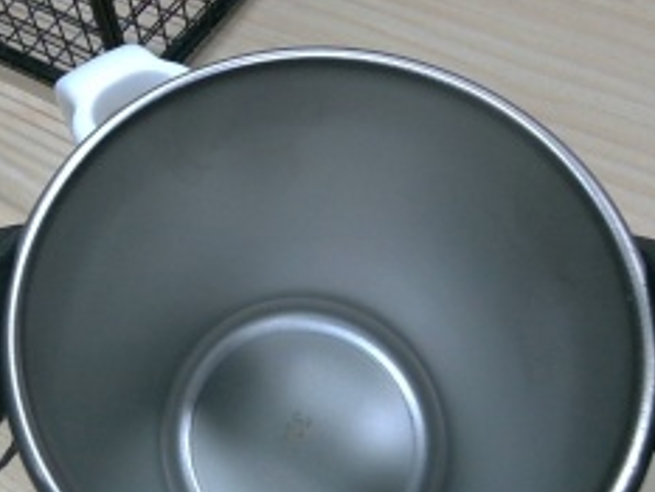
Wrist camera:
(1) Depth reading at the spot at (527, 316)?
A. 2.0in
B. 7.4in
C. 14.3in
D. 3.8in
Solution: D
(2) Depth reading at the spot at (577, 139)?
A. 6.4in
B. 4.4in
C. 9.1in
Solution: C
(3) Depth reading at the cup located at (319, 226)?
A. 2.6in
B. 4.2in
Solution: B
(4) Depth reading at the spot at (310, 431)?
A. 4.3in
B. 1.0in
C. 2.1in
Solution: A
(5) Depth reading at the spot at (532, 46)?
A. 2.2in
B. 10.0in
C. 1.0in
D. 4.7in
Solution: B
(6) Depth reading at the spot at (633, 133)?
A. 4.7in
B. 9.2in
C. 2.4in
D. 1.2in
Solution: B
